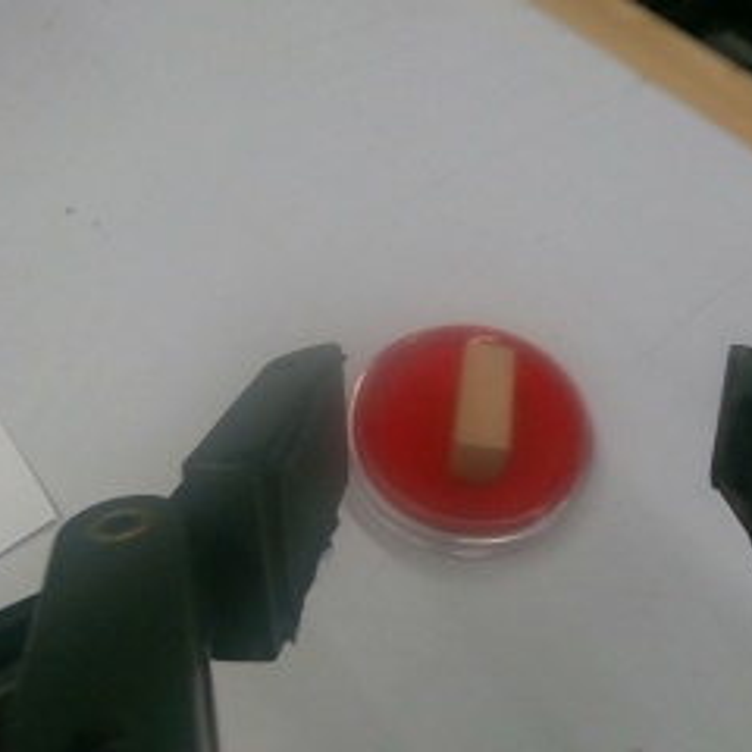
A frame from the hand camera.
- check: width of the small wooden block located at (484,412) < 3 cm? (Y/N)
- Y
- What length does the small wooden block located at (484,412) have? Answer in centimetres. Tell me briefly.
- That's around 4.3 cm.
